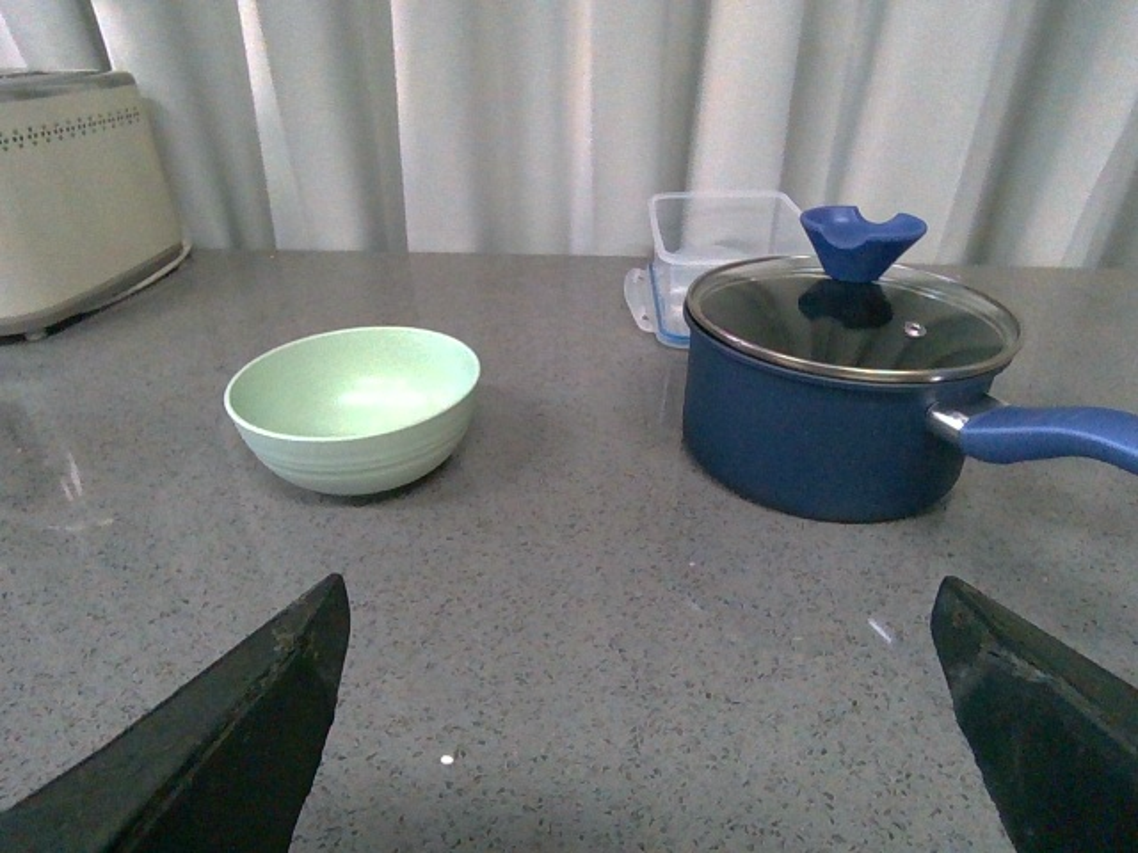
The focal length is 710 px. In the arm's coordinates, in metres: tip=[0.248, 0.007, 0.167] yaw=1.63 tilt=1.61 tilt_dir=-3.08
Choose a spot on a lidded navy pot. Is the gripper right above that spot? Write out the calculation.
Lidded navy pot: pixel (836, 418)
Where the gripper would land: below the image
Gap right in the image ≈ 0.113 m
Gap up in the image ≈ 0.219 m
Image right, in the arm's axes = (cos(yaw), sin(yaw)) = (cos(1.63), sin(1.63)) = (-0.059, 0.998)
Image up, in the arm's axes = (-sin(yaw), cos(yaw)) = (-0.998, -0.059)
Move = gap right · image right + gap up · image up = 0.113 · (-0.059, 0.998) + 0.219 · (-0.998, -0.059) = (-0.225, 0.100) m
New position = tip + move = (0.248, 0.007) + (-0.225, 0.100) = (0.023, 0.107) m
Length of the move = √((-0.225)² + 0.100²) = 0.246 m
Lined up (within 0.02 m)? 0.246 ≥ 0.02, so no
